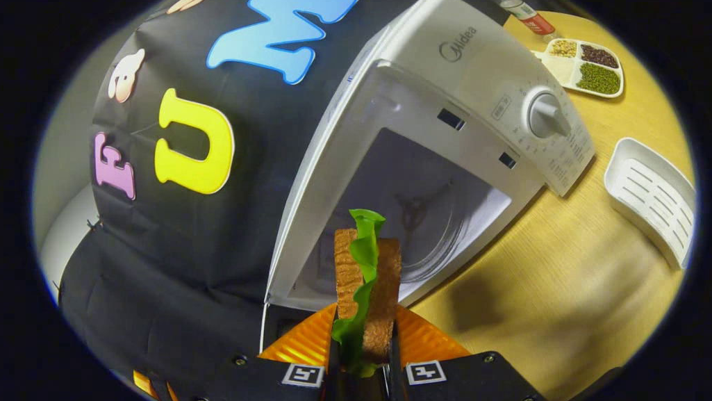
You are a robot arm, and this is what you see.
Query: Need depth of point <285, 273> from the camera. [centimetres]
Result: ~23.0 cm
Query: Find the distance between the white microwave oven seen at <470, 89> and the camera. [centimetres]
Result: ~9.9 cm
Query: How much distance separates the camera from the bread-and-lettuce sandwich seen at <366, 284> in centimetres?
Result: ~9.7 cm
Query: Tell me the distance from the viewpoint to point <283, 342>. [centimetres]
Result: ~8.0 cm
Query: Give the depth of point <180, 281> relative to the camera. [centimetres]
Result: ~63.2 cm
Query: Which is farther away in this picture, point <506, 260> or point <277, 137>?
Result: point <277, 137>
